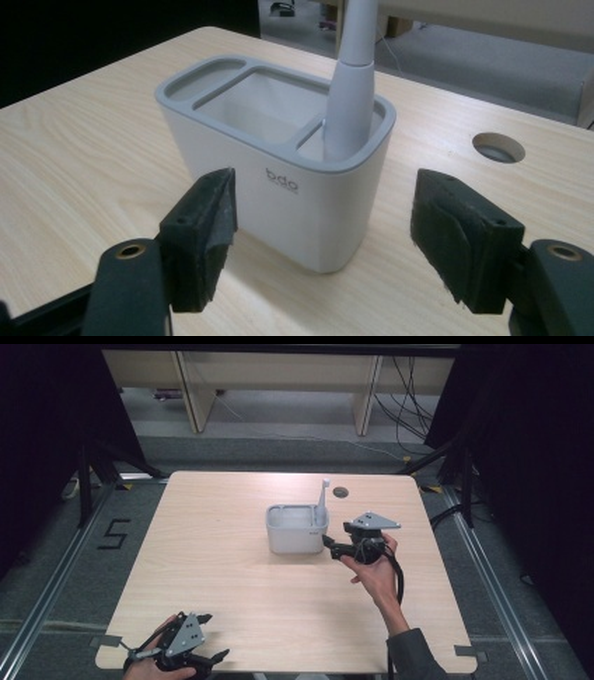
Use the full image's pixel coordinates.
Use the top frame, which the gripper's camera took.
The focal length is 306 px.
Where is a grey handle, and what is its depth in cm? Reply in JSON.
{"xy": [351, 91], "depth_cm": 14.1}
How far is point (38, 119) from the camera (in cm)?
37.7
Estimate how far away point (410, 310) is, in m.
0.20
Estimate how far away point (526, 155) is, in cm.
30.7
